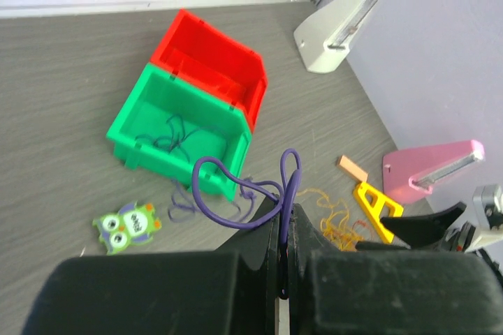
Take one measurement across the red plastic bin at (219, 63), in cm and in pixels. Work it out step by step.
Physical size ≈ 18.3 cm
Edge pixels: (167, 32), (263, 98)
Apparent size = √((263 - 167)² + (98 - 32)²) = 116 px
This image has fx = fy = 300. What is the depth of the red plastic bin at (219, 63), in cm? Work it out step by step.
Depth = focal length × physical size / apparent size = 300 × 18.3 / 116 = 47.3 cm
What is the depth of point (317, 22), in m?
0.633
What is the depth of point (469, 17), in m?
0.598
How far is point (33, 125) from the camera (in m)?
0.372
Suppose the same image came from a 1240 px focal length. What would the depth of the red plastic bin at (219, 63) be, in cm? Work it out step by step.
Depth = focal length × physical size / apparent size = 1240 × 18.3 / 116 = 195.6 cm
